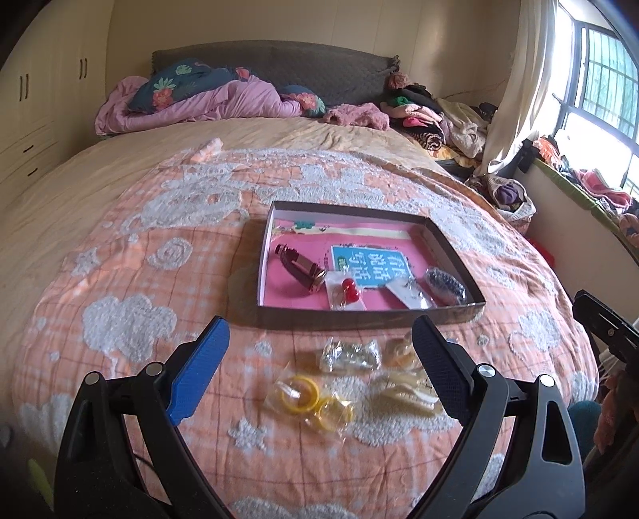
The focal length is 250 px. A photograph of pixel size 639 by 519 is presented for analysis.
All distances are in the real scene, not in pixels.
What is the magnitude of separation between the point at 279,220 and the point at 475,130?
5.725 feet

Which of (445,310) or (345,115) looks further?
(345,115)

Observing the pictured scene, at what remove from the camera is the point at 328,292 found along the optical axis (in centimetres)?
30.4

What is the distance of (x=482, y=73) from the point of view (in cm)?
147.5

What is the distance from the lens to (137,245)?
30.7cm

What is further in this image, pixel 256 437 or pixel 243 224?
pixel 243 224

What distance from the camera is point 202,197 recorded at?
0.454 m

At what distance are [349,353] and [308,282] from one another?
0.322ft

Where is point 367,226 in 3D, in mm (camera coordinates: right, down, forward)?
(89, -49, 441)

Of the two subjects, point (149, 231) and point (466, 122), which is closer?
point (149, 231)

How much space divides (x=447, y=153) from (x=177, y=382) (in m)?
1.886

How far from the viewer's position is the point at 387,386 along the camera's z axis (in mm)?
225

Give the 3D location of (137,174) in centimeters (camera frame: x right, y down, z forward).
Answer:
(-52.3, -23.0, 53.9)

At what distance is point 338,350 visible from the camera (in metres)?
0.227

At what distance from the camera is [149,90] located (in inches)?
34.75

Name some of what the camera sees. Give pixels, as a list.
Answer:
- yellow rings [310,401]

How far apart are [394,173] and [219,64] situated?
1784 millimetres

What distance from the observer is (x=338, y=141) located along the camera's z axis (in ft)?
3.111
